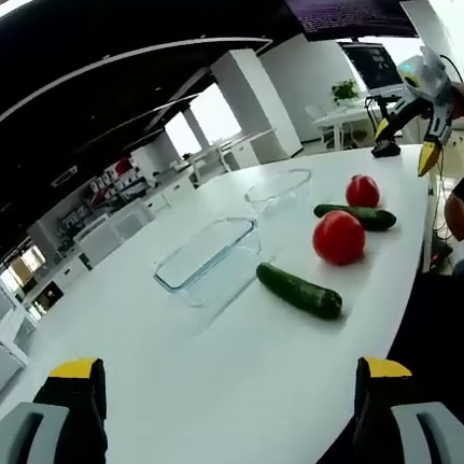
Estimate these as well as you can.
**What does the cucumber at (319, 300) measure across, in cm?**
I'd say 3 centimeters.

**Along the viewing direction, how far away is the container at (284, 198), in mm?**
Depth: 452 millimeters.

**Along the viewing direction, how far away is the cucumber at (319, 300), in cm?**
Looks like 23 centimeters.

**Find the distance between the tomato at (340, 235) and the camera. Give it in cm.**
It's about 26 centimeters away.

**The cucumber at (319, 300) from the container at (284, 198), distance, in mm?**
About 277 millimeters apart.

